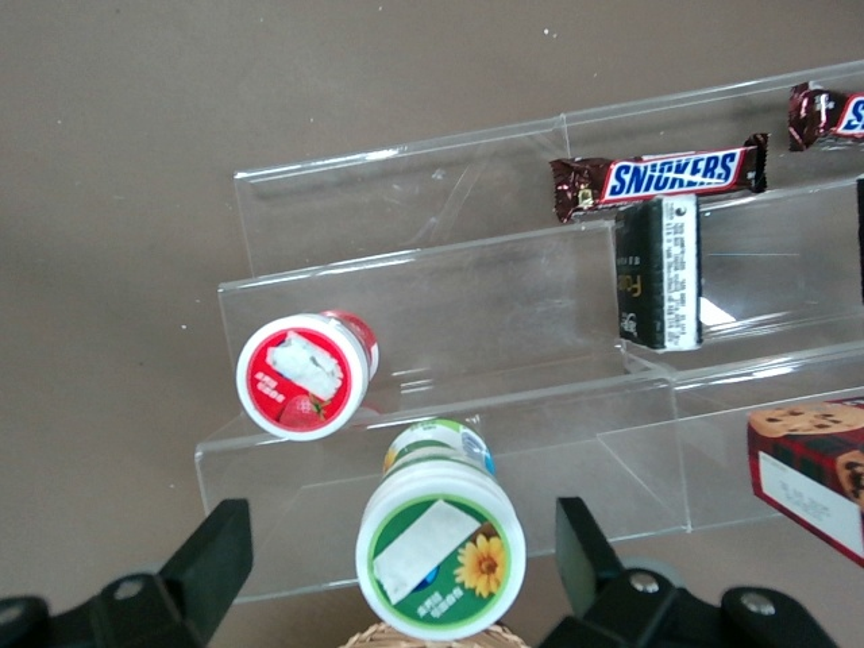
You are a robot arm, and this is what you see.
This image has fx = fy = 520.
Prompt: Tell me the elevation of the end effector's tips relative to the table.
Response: ~9.5 inches.

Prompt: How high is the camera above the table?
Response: ~15.5 inches.

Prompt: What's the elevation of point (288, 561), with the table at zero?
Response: ~5.8 inches.

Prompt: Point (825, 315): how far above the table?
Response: ~1.4 inches.

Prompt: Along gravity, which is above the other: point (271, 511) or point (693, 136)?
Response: Point (271, 511).

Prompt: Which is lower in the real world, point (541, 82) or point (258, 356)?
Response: Point (541, 82).

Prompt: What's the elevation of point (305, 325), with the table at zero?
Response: ~6.7 inches.

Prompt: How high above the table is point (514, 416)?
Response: ~5.7 inches.

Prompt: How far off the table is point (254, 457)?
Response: ~5.8 inches.

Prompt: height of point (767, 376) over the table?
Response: ~5.8 inches.

